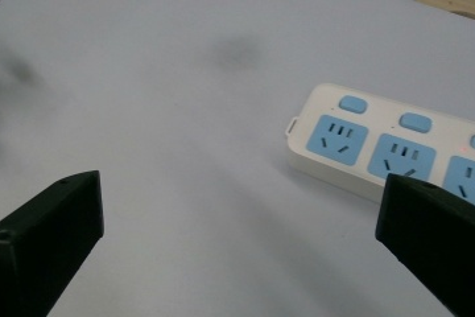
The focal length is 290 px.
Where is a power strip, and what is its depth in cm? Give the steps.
Location: (362, 136)
Edges: (379, 201), (405, 105)
Apparent size = √((405 - 379)² + (201 - 105)²) = 99 px
Physical size ≈ 7.1 cm
Depth = focal length × physical size / apparent size = 290 × 7.1 / 99 = 20.8 cm
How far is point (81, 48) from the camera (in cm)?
36.3
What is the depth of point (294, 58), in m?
0.282
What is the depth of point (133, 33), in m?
0.354
